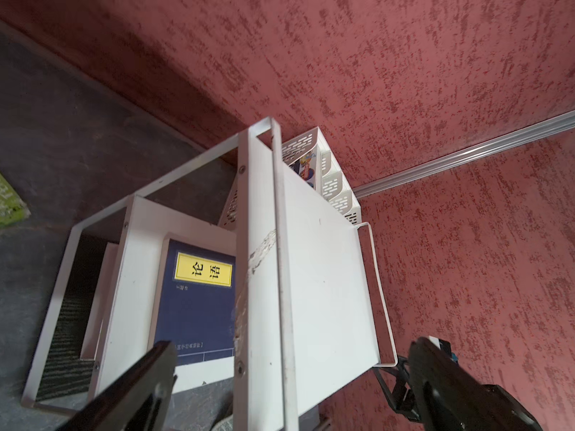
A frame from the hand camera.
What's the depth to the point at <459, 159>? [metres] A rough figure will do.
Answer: The camera is 0.81 metres from the point at <459, 159>.
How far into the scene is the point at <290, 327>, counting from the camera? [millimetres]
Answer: 142 millimetres or so.
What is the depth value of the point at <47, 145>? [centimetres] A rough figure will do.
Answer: The point at <47, 145> sits about 37 centimetres away.
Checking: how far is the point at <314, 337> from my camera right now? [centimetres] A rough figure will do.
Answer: The point at <314, 337> sits about 21 centimetres away.
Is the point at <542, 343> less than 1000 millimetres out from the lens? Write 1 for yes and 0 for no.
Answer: 1
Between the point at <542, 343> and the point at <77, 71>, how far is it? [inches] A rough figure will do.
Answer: Roughly 47 inches in a straight line.
